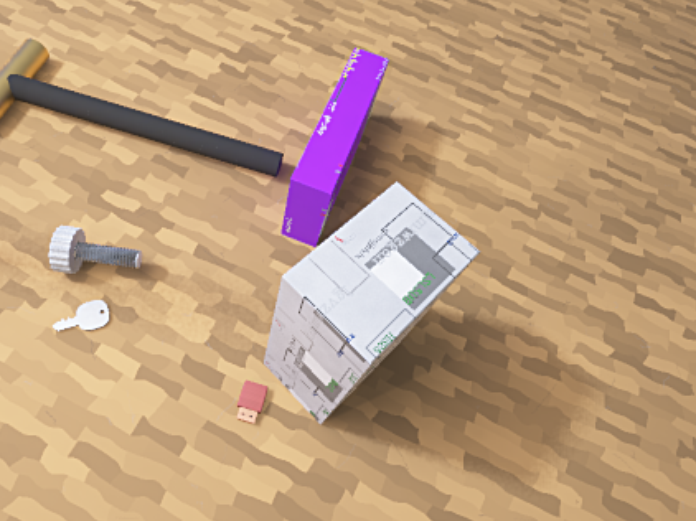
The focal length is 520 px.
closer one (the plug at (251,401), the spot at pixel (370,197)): The plug at (251,401)
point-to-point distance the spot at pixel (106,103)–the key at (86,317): 21.3cm
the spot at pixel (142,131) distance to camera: 47.8cm
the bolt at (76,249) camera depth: 40.2cm
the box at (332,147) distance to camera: 42.5cm
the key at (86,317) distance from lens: 40.1cm
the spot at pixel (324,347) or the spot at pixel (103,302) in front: The spot at pixel (324,347)
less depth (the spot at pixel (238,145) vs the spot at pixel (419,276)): The spot at pixel (419,276)
